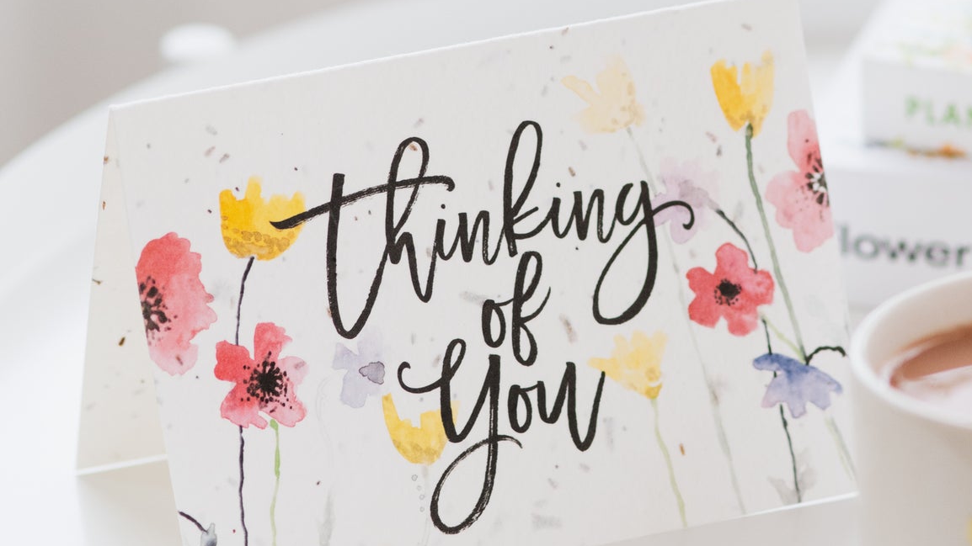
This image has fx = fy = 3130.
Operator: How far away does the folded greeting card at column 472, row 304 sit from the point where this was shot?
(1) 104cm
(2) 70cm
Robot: (2)
